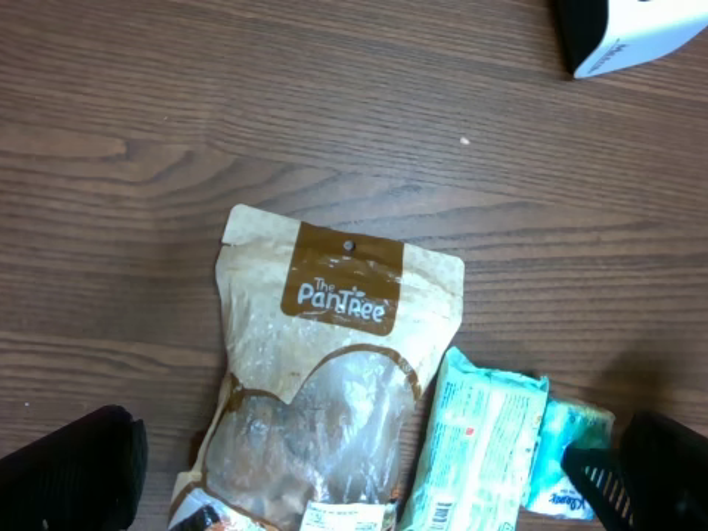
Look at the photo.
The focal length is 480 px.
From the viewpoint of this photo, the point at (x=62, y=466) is 74 millimeters away.
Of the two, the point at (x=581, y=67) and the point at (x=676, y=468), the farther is the point at (x=581, y=67).
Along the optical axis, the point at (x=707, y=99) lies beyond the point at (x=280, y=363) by 77 millimeters.
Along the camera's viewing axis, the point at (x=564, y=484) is 309 millimeters out.
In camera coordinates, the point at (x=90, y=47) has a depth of 293 millimeters.
